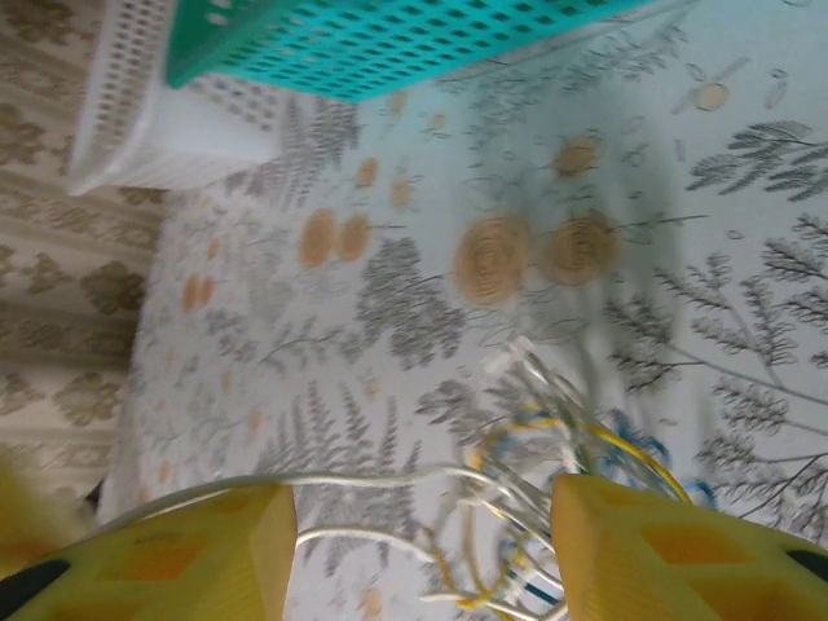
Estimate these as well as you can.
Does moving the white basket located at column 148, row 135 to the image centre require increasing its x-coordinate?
yes
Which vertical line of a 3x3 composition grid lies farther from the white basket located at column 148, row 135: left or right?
right
